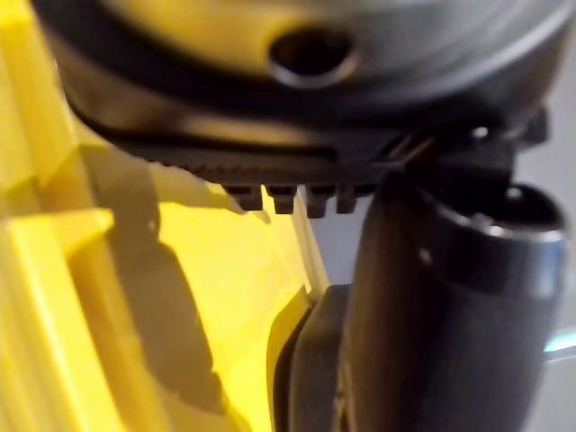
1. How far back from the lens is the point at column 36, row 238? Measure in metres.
0.069
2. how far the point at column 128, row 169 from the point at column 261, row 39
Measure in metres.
0.089
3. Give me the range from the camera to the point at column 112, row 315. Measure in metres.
0.119
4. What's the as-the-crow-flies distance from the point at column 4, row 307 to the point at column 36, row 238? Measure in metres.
0.047
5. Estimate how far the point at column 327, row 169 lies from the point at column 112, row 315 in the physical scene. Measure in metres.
0.116
